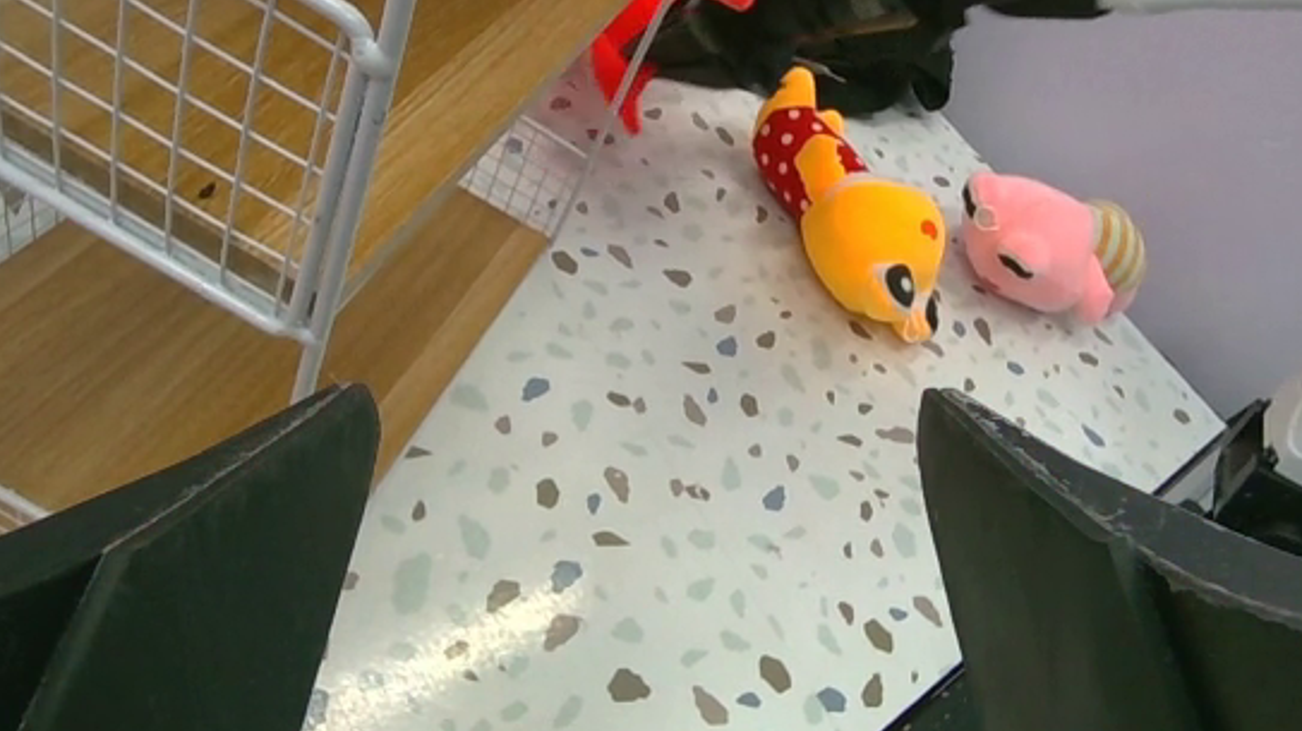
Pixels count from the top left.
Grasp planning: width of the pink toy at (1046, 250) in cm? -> About 8.8 cm.
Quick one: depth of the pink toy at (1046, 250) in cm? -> It's 68.9 cm away.
